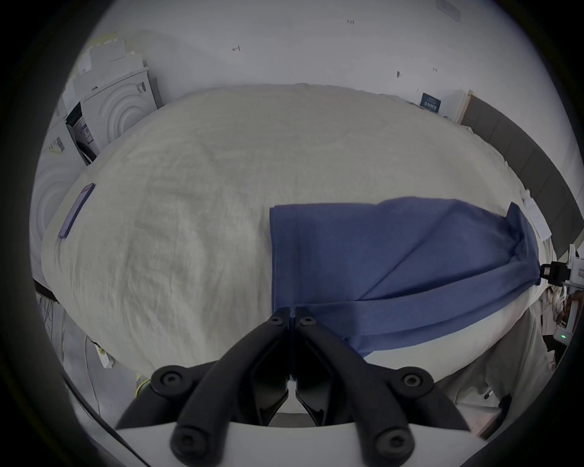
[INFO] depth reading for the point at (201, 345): 10.1 centimeters
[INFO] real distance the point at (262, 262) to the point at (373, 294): 9.9 centimeters
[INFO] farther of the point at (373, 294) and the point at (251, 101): the point at (251, 101)
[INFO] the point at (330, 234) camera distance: 15.0 centimeters
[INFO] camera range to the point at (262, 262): 14.2 centimeters
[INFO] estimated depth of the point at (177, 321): 10.9 centimeters
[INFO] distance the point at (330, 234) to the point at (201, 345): 14.2 centimeters
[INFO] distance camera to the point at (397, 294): 12.9 centimeters
